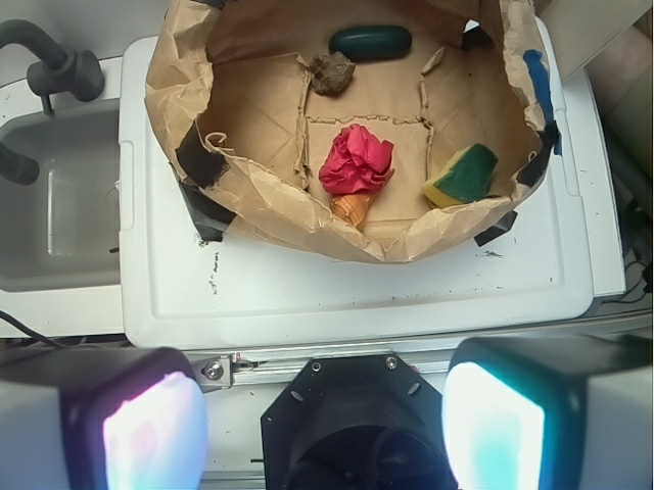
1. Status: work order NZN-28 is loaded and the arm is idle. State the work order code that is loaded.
The loaded work order is NZN-28.
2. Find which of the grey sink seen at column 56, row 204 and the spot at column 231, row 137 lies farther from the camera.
grey sink seen at column 56, row 204
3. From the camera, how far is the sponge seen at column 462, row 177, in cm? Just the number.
25
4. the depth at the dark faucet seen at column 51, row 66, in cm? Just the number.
28
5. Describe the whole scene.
An open brown paper bag with dark tape on its rim sits on a white plastic surface, holding a handful of small objects such as a crumpled red item and a green and yellow sponge. A grey sink with a dark faucet is to the left. Two gripper fingers with brightly glowing pads are at the bottom of the view.
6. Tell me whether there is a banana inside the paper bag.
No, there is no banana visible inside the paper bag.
